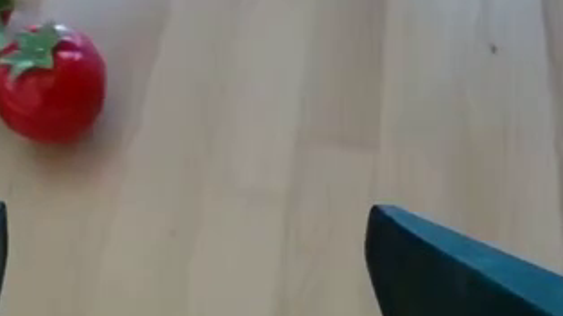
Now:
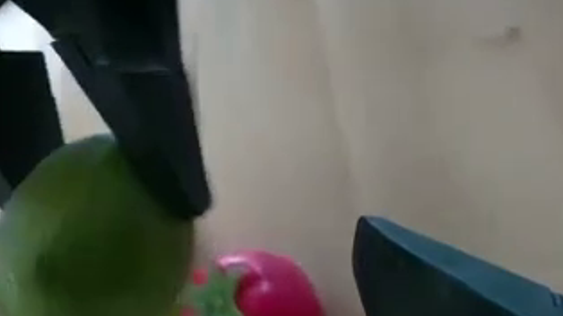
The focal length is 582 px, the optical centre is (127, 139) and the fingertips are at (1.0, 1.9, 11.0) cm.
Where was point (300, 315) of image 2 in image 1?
[89, 82]
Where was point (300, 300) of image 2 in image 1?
[94, 74]
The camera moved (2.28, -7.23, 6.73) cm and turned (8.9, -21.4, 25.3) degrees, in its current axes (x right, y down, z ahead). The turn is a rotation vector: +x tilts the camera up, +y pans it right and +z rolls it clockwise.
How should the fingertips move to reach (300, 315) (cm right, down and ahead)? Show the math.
Match in image 1: (89, 82)
Lens distortion: small
With the camera's turn undone = (89, 82) rotated by (-8.9, 21.4, -25.3) degrees = (304, 144)
Parallax in y = 144 - 315 = -171 px
Pixels from centre = 144 - 139 = 5 px
Depth = (focal length · move down - pixels from centre · move ahead) / parallax = (582 · (-7.23) - 5 · 6.73) / (-171) = (-4207.86 - 33.65) / (-171) = -4241.51 / (-171) = 24.8 cm
Right of the camera = (x - centre x) · depth / focal length = (300 - 127) · 24.8 / 582 = 7.4 cm
Down from the camera = (y - centre y) · depth / focal length = (315 - 139) · 24.8 / 582 = 7.5 cm
From the fingertips = (right, down, depth) - fingertips = (7.4, 7.5, 24.8) - (1.0, 1.9, 11.0) = (6.4, 5.6, 13.8) cm
If I closed now, would that point be between the fingertips? no
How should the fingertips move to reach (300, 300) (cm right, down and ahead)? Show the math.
Match in image 1: (94, 74)
Lens distortion: small
With the camera's turn undone = (94, 74) rotated by (-8.9, 21.4, -25.3) degrees = (305, 134)
Parallax in y = 134 - 300 = -166 px
Pixels from centre = 134 - 139 = -5 px
Depth = (focal length · move down - pixels from centre · move ahead) / parallax = (582 · (-7.23) - (-5) · 6.73) / (-166) = (-4207.86 - (-33.65)) / (-166) = -4174.21 / (-166) = 25.1 cm
Right of the camera = (x - centre x) · depth / focal length = (300 - 127) · 25.1 / 582 = 7.5 cm
Down from the camera = (y - centre y) · depth / focal length = (300 - 139) · 25.1 / 582 = 6.9 cm
From the fingertips = (right, down, depth) - fingertips = (7.5, 6.9, 25.1) - (1.0, 1.9, 11.0) = (6.5, 5.0, 14.1) cm
If I closed now, would that point be between the fingertips? no
